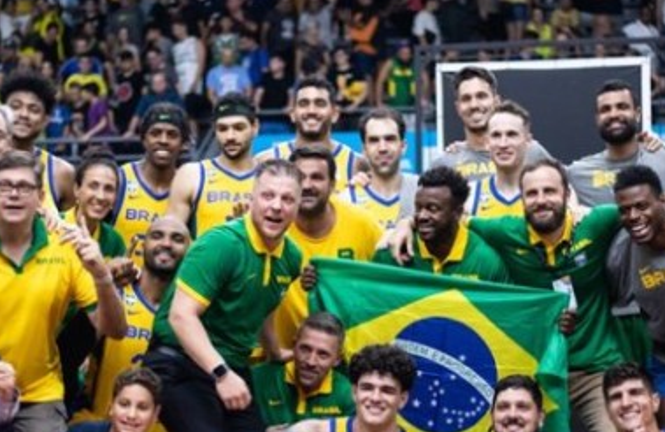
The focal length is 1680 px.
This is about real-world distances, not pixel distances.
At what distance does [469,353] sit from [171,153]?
184 cm

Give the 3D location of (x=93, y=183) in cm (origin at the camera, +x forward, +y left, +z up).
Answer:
(774, 109, 15)

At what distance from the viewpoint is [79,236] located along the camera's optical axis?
21.9 ft

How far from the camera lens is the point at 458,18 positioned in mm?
19943

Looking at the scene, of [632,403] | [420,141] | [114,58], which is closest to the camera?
[632,403]

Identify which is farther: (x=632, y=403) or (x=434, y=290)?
(x=434, y=290)

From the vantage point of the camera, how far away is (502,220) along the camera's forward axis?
7.60m

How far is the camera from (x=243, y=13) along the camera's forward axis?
20.0 metres

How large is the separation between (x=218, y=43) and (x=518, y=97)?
6974mm

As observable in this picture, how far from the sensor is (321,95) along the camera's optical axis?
27.8ft

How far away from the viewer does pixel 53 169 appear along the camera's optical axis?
321 inches

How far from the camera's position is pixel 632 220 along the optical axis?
276 inches

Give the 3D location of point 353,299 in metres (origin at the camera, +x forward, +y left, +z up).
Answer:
(7.50, -0.09, -0.37)

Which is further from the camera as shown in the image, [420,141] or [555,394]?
[420,141]

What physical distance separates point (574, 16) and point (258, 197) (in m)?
12.4

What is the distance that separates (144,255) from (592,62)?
5.61 m

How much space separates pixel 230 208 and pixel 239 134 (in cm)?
40

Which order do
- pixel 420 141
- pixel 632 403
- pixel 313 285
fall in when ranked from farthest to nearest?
pixel 420 141, pixel 313 285, pixel 632 403

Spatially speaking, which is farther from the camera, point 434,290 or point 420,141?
point 420,141

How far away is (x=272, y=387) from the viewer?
726 cm

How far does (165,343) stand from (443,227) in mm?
1304

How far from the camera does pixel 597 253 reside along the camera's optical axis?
24.0 ft

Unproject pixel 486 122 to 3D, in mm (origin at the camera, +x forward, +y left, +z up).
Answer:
(8523, -782, 475)
